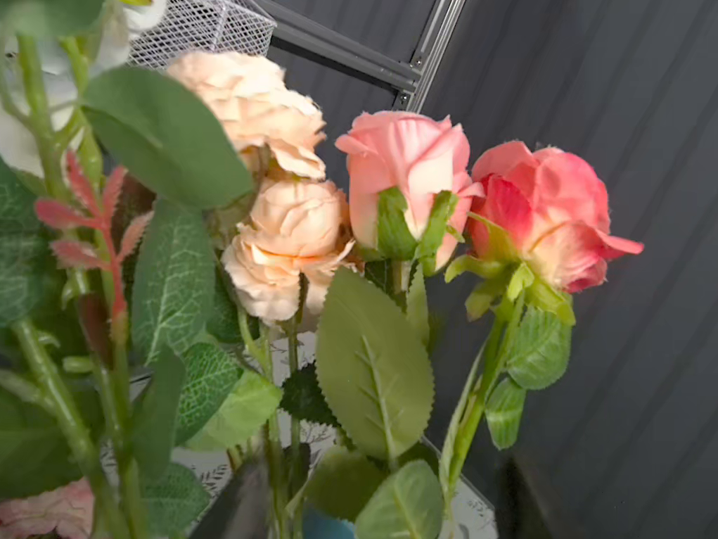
(1) Which one is more in the foreground, the spot at pixel (60,510) or the spot at pixel (537,47)?
Solution: the spot at pixel (60,510)
(2) What distance separates the spot at pixel (506,247) from the camera in inches?
Solution: 7.9 inches
(3) If you stretched a string from the spot at pixel (346,94) straight to the spot at pixel (60,510), how long would it be in inches?
Solution: 21.1 inches
(4) Guess how far the spot at pixel (303,326) is from the lens. Answer in inches.
Solution: 7.5 inches
(5) I want the depth gap: how far behind the spot at pixel (299,243) is the spot at pixel (346,94) in inches?
Solution: 19.4 inches
(6) Is the spot at pixel (411,508) at less than 17 inches from the camera?
Solution: yes
